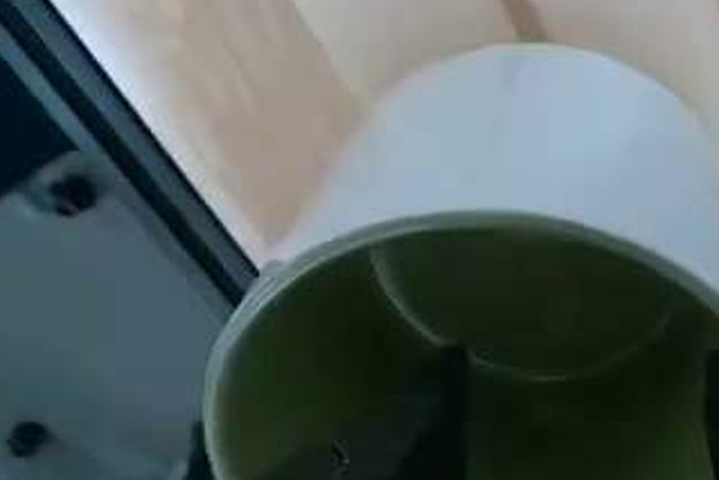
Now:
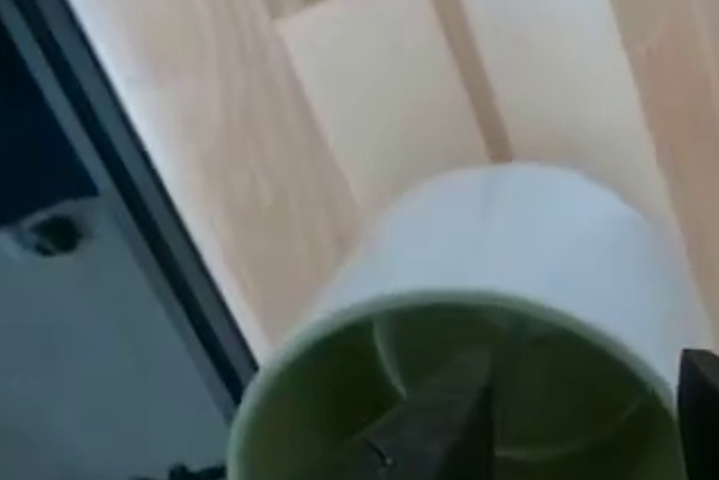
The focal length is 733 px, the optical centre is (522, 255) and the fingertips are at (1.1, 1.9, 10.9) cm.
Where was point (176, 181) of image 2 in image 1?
[143, 96]
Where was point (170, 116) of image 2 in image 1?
[114, 11]
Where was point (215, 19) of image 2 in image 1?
out of view
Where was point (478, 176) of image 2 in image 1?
[483, 62]
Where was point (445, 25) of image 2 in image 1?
out of view
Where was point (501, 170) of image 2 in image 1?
[511, 51]
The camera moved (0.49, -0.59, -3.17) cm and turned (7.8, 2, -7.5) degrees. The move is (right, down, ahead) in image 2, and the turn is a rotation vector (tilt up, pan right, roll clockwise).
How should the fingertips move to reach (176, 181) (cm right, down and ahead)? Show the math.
Same point in image 1: (143, 96)
Lens distortion: small
Without the rotation = (143, 96) rotated by (-7.8, -2, 7.5) degrees = (137, 147)
Disparity in x = 137 - 176 = -39 px
Pixels from centre = 137 - 522 = -385 px
Depth = (focal length * move right - pixels from centre * move ahead) / disparity = (733 * 0.49 - (-385) * (-3.17)) / (-39) = (359.17 - 1220.45) / (-39) = -861.28 / (-39) = 22.1 cm
Right of the camera = (x - centre x) * depth / focal length = (176 - 522) * 22.1 / 733 = -10.4 cm
Down from the camera = (y - centre y) * depth / focal length = (181 - 255) * 22.1 / 733 = -2.2 cm
From the fingertips = (right, down, depth) - fingertips = (-10.4, -2.2, 22.1) - (1.1, 1.9, 10.9) = (-11.5, -4.1, 11.2) cm
Would closing now pinch that exact spot? no
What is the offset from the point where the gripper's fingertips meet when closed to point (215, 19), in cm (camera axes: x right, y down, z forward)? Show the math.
Same point in image 1: out of view, so can't triangulate
Depth: about 20.3 cm
Right of the camera = (x - centre x) * depth / focal length = (215 - 522) * 20.3 / 733 = -8.5 cm
Down from the camera = (y - centre y) * depth / focal length = (19 - 255) * 20.3 / 733 = -6.5 cm
From the fingertips = (right, down, depth) - fingertips = (-8.5, -6.5, 20.3) - (1.1, 1.9, 10.9) = (-9.6, -8.4, 9.4) cm
Would closing now pinch that exact spot? no
